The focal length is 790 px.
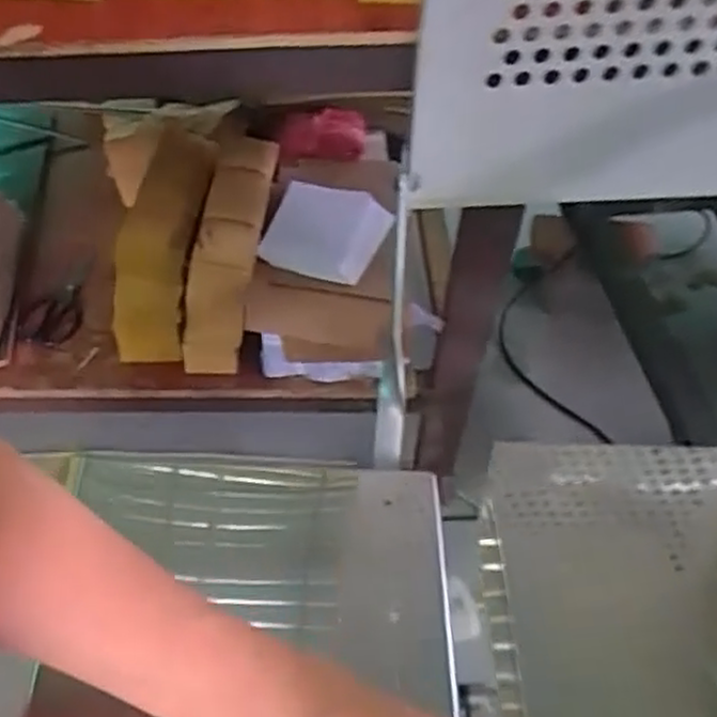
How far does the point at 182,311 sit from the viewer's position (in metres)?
1.027

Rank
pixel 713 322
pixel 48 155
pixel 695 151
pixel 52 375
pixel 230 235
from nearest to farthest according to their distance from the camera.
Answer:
pixel 695 151 < pixel 230 235 < pixel 52 375 < pixel 48 155 < pixel 713 322

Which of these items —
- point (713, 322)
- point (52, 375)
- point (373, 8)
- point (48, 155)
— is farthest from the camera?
point (713, 322)

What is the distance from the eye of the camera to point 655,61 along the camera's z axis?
1.926 feet

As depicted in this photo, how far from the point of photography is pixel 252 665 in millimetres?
341

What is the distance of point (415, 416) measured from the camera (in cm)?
115.2

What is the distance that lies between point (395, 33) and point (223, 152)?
42.5 centimetres

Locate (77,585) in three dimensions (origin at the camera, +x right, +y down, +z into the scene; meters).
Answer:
(-0.123, 0.099, 0.331)

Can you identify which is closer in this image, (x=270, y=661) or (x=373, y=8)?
(x=270, y=661)

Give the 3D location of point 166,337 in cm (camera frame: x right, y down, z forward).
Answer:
(-26.8, -3.1, 105.5)

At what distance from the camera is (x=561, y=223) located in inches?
59.89

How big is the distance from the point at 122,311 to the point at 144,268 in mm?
90

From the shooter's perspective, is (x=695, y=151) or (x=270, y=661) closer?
(x=270, y=661)

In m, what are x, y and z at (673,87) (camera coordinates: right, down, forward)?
(0.215, -0.192, 0.596)

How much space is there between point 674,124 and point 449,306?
1.381 feet

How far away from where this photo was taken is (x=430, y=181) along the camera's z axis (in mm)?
615

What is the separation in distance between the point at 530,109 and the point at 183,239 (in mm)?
516

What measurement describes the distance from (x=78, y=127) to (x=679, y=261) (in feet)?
4.193

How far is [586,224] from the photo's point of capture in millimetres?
1503

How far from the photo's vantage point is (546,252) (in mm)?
1553

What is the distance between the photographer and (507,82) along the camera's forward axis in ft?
1.908

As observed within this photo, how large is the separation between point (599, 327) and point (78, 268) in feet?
3.222
